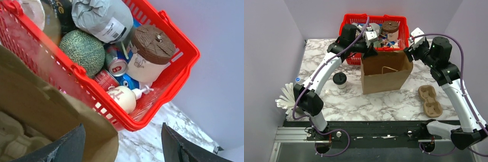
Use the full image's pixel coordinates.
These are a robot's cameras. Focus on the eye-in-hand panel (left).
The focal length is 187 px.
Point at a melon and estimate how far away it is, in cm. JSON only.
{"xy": [81, 50], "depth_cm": 43.0}
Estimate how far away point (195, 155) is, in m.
0.09
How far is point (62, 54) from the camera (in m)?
0.32
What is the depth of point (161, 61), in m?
0.45
